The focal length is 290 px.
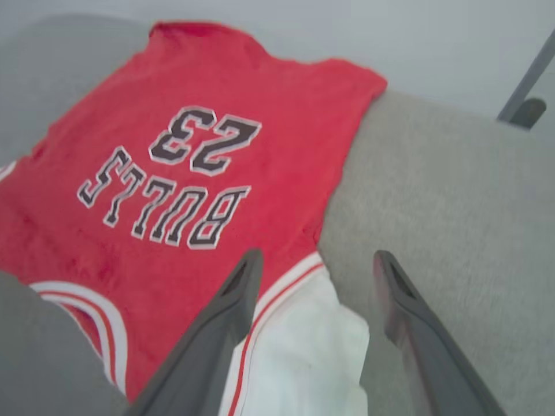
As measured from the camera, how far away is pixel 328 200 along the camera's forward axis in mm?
257

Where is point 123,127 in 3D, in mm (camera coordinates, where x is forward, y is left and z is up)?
(335, 167, 88)

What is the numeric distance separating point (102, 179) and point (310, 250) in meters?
0.217

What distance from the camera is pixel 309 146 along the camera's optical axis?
11.54 inches

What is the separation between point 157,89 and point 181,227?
204mm

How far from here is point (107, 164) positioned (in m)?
0.310

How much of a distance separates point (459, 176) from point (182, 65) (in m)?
0.368

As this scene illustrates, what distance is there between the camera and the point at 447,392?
0.054 metres

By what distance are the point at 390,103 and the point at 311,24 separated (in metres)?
0.299

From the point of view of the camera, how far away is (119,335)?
22.6cm

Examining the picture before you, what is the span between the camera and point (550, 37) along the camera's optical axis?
0.343 m

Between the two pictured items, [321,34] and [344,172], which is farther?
[321,34]

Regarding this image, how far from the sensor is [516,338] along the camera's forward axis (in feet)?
0.623

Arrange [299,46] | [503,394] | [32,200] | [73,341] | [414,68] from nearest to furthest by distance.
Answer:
1. [503,394]
2. [73,341]
3. [32,200]
4. [414,68]
5. [299,46]

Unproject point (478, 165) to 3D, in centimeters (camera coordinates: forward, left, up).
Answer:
(26.7, -20.2, 4.3)

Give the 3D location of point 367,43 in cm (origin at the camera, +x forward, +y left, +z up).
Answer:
(49.3, -16.0, 29.3)

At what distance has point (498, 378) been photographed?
180mm

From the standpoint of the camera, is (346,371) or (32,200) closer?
(346,371)

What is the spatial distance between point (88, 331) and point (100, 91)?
0.946 ft

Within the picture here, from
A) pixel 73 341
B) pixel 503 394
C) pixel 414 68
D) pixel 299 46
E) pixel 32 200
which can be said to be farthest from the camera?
pixel 299 46

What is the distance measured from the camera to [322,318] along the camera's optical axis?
0.191 metres

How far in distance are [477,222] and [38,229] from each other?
40.0 cm

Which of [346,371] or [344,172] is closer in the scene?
[346,371]
